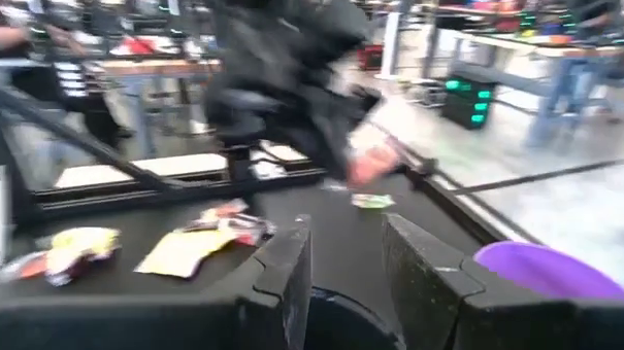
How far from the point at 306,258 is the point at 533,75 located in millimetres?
3814

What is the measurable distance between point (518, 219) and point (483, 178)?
51.7cm

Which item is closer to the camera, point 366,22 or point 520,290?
point 520,290

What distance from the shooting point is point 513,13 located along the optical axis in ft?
11.109

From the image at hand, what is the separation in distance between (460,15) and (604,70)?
4.827 feet

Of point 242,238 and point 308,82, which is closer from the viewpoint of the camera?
point 308,82

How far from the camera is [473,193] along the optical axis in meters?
2.320

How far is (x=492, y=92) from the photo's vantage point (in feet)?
10.549

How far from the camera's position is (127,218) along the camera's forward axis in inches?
22.43

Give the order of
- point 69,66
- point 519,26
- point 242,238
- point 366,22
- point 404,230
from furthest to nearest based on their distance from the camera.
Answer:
point 519,26
point 69,66
point 242,238
point 366,22
point 404,230

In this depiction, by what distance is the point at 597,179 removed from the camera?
2566 mm

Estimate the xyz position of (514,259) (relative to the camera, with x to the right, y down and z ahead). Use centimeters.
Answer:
(23.2, 9.8, 37.9)

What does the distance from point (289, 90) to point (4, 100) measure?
1.528 feet

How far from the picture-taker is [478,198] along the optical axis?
2.266 m

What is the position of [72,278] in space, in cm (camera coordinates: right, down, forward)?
(-32.4, 14.0, 45.1)

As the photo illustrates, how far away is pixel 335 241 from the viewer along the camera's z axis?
53.9 centimetres

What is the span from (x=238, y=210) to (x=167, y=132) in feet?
7.189

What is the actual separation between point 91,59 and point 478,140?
121.69 inches

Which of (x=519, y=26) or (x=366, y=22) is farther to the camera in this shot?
(x=519, y=26)

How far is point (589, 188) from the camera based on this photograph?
243.7 cm

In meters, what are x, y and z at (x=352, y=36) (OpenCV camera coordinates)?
(0.032, -0.110, 0.266)

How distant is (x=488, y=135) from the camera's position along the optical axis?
3.280 m

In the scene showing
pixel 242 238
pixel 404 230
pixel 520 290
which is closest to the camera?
pixel 520 290
